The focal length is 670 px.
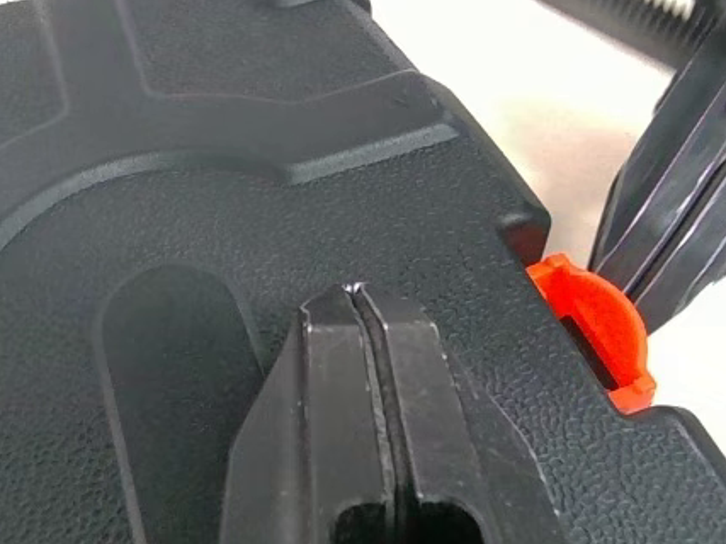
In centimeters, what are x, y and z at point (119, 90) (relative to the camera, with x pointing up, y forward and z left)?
(3.7, 13.2, 4.9)

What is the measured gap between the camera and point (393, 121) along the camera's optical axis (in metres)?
0.129

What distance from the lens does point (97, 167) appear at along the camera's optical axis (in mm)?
117

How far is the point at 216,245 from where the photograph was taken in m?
0.111

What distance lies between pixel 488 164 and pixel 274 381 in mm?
70

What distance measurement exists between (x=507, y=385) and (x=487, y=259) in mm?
23

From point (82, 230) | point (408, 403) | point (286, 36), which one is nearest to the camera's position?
point (408, 403)

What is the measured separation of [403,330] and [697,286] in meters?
0.080

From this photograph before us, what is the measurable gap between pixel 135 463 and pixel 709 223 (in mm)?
110

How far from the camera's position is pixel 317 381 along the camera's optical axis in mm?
68

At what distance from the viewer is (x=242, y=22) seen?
15.1cm

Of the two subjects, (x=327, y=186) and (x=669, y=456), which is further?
(x=327, y=186)

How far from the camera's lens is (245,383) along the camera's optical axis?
0.095 meters

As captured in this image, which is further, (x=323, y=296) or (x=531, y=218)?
(x=531, y=218)

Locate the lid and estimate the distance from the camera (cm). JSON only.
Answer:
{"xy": [96, 204], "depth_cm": 11.4}

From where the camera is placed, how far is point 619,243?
0.134 meters

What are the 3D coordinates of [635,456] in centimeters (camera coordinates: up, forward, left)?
(-2.5, 9.5, -3.7)

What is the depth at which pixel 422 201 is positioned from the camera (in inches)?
4.72
